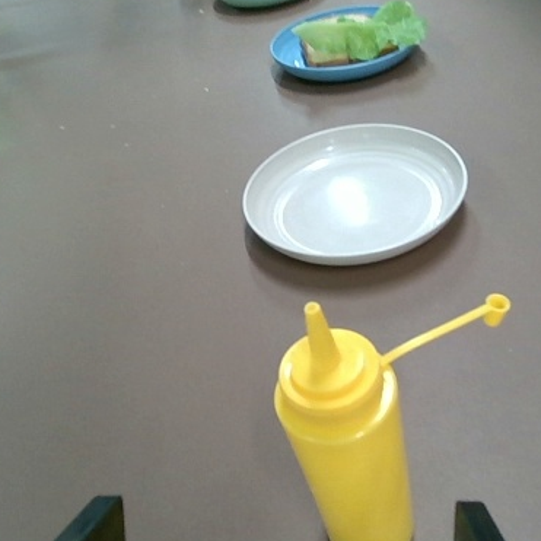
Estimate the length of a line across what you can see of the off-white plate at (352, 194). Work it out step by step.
True size ≈ 19.6 cm
Opposite edges: (244, 194), (464, 194)
Size in pixels = 464 - 244 = 220 px
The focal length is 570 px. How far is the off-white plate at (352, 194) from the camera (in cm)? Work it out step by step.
Depth = focal length * true size / size in pixels = 570 * 19.6 / 220 = 50.8 cm
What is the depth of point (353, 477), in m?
0.222
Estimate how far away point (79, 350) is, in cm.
44.3
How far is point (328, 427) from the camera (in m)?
0.201
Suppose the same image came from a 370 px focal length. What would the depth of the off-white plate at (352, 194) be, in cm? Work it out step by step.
Depth = focal length * true size / size in pixels = 370 * 19.6 / 220 = 33.0 cm
